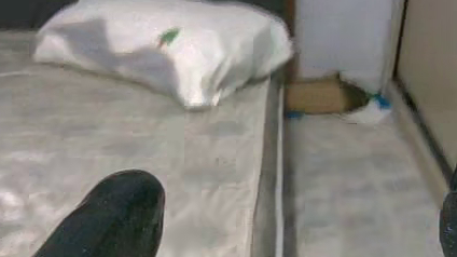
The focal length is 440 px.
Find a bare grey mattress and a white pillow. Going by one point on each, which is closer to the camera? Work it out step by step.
Bare grey mattress: pixel (56, 197), depth ≈ 68.0 cm
White pillow: pixel (169, 46), depth ≈ 93.9 cm
Depths: 68.0 < 93.9
Closer to the camera: bare grey mattress
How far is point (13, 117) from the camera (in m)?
0.901
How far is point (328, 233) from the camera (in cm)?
122.1
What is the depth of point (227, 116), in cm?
90.9
